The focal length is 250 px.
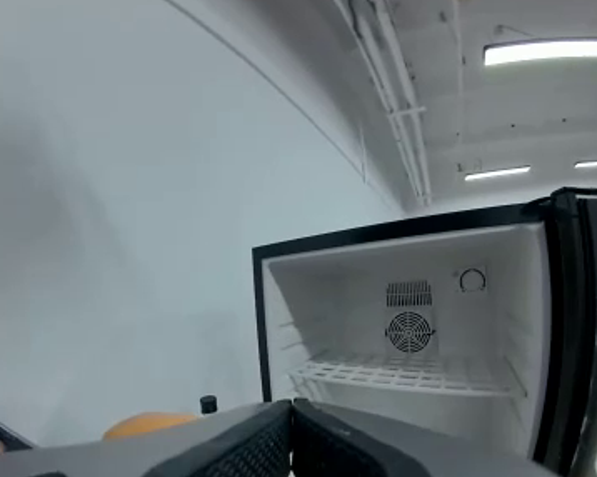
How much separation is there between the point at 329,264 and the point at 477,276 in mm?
262

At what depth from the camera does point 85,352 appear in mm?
352

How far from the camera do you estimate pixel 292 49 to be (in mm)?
1389

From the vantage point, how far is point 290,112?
1236 millimetres

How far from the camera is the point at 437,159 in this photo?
153.15 inches

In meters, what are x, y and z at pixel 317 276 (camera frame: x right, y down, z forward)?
(0.037, 0.072, 0.477)

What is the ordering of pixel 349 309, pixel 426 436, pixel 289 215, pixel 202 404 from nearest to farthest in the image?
1. pixel 426 436
2. pixel 202 404
3. pixel 349 309
4. pixel 289 215

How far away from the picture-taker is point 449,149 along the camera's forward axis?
12.087 feet

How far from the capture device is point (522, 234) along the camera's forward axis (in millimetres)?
208

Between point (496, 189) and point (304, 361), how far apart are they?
5.13 m

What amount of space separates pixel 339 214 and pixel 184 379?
127.8 centimetres

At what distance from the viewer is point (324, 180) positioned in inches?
56.82

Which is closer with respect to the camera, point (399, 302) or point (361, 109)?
point (399, 302)

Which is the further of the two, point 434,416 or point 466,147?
point 466,147

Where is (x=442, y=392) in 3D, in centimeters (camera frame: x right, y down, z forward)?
(18.0, 18.5, 25.0)

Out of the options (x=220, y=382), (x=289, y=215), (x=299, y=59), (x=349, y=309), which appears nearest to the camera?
(x=349, y=309)

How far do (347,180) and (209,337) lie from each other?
150.2cm

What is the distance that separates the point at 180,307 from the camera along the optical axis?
0.56 m

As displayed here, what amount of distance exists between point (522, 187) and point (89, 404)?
553.4 centimetres

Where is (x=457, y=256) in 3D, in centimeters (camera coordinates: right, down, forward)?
(27.9, 2.5, 39.9)

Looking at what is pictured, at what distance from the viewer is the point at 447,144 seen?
356.9cm

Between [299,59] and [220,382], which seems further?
[299,59]

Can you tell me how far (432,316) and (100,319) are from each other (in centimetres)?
62.8
